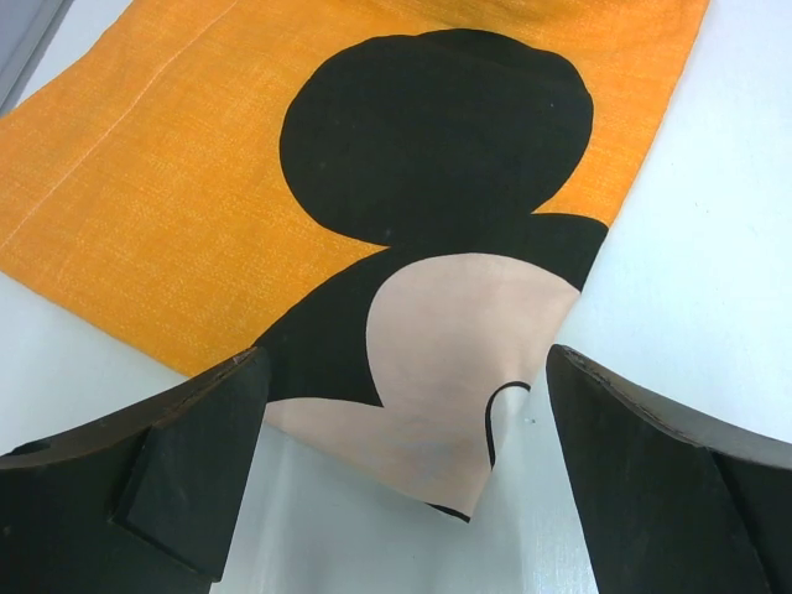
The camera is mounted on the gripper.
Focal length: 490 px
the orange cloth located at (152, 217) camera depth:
21.5 cm
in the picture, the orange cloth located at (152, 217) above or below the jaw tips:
above
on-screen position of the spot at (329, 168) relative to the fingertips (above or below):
above
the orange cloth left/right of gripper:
left
